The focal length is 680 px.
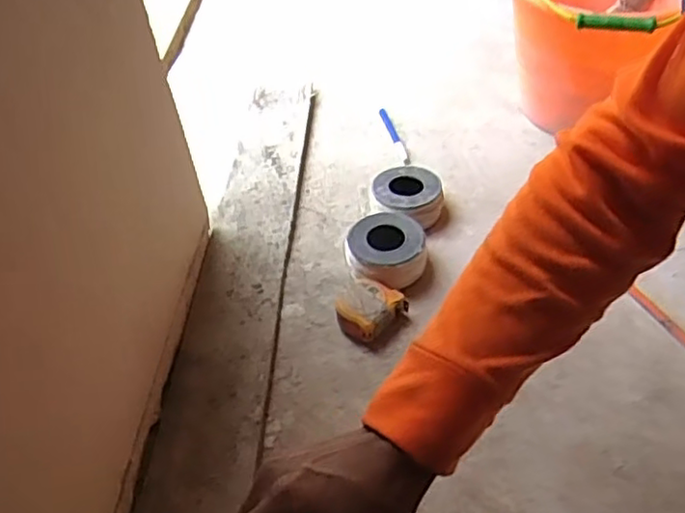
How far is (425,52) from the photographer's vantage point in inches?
69.12

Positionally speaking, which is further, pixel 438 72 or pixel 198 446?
pixel 438 72

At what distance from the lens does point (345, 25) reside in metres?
1.611

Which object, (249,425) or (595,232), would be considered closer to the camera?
(595,232)

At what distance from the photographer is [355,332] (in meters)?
0.694

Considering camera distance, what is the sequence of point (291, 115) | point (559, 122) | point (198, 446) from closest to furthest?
1. point (198, 446)
2. point (559, 122)
3. point (291, 115)

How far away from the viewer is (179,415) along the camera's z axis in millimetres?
655

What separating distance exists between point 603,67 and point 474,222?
22.5 centimetres

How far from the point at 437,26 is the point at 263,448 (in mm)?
1383

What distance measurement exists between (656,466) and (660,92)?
1.180 ft

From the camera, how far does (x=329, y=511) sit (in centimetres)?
37.4

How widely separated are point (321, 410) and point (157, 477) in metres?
0.161

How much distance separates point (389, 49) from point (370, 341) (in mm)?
1174

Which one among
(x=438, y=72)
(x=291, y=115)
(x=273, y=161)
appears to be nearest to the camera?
(x=273, y=161)

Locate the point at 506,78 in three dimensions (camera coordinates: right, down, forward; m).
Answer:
(0.242, -0.262, 0.993)

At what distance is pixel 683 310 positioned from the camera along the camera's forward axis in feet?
2.383

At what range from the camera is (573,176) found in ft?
1.347

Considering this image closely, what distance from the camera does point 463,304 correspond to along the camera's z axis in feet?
1.386

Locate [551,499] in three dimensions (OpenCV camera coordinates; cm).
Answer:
(17.7, 20.7, 57.3)

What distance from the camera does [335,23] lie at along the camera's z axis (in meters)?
1.592

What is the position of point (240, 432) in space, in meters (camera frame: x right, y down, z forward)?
(-0.095, 0.165, 0.632)

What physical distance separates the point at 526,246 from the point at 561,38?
45.8cm

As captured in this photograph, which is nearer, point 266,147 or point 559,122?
point 559,122
